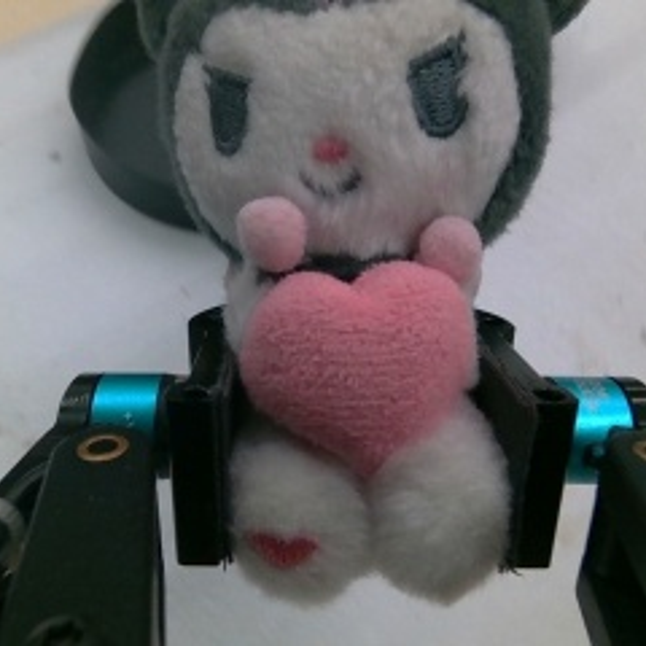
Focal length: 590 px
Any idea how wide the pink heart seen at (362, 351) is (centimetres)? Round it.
about 3cm
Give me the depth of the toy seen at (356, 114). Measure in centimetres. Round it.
about 8cm
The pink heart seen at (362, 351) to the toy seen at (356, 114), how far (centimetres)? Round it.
about 3cm
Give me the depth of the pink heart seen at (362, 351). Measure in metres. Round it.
about 0.08m
